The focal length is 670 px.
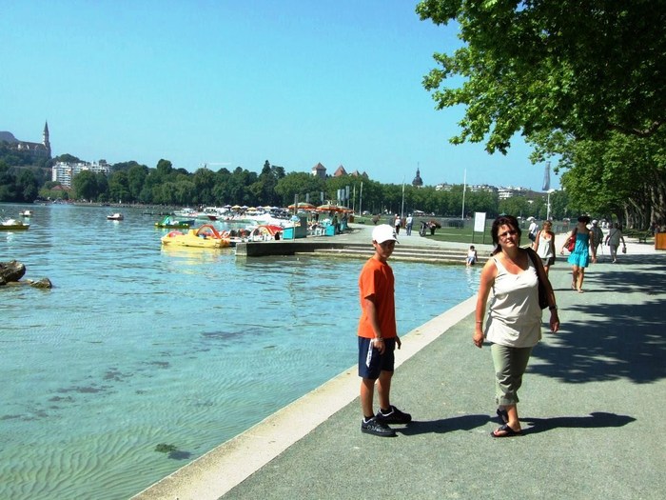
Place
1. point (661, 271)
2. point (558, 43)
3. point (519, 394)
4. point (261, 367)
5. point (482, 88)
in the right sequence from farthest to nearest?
point (661, 271), point (482, 88), point (558, 43), point (261, 367), point (519, 394)

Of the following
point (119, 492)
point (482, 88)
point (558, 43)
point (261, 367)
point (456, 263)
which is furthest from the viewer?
point (456, 263)

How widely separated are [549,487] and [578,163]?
134 feet

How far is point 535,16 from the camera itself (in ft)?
35.5

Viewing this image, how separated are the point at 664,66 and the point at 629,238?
4414cm

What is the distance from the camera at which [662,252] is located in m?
32.0

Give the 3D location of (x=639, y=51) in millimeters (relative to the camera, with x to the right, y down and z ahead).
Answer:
(5215, -3363, 11312)

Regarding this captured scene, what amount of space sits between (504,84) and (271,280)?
28.6 feet

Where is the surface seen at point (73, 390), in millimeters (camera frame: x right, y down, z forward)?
(-3040, 1640, 7805)

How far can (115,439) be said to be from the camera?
6.19m

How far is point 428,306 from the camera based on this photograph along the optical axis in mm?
15086

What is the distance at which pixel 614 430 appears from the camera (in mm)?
5398

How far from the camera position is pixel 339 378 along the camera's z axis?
23.3 feet

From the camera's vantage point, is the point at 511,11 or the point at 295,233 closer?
the point at 511,11

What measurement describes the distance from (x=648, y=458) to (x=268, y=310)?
10.1 meters

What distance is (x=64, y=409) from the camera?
7.07 meters

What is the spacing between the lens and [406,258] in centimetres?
2880

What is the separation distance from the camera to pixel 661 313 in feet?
38.9

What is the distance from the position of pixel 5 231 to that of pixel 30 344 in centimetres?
4888

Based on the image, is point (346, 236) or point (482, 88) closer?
point (482, 88)

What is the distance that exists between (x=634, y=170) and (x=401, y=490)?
1745 inches

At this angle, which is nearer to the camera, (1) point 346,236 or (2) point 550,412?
(2) point 550,412

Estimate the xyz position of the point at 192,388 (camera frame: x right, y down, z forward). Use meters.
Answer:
(-1.67, 1.64, 7.90)
